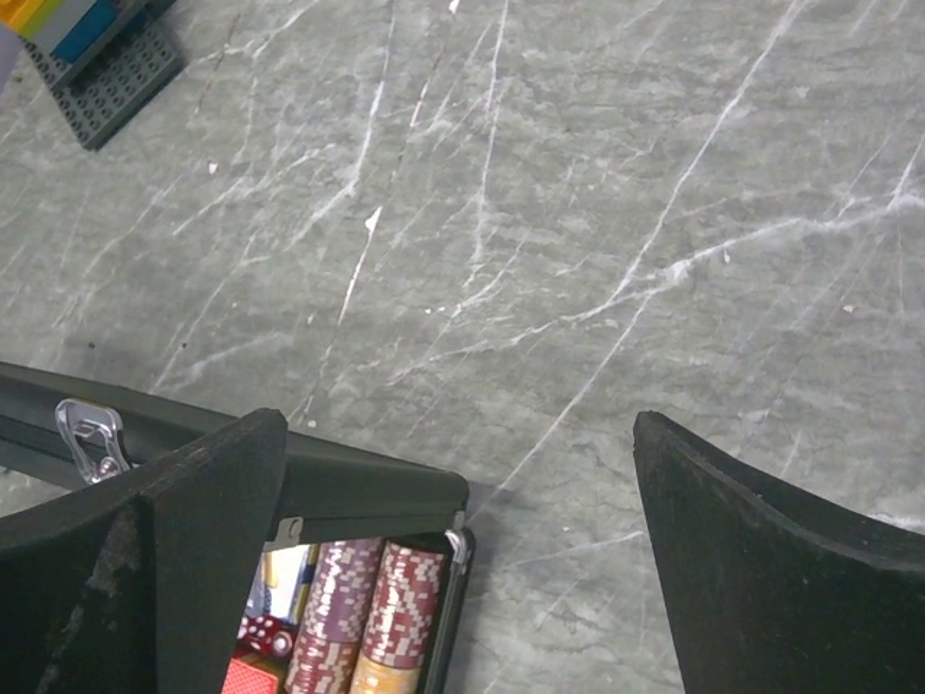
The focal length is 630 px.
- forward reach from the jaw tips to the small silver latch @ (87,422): 20 mm
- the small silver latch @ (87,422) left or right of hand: left
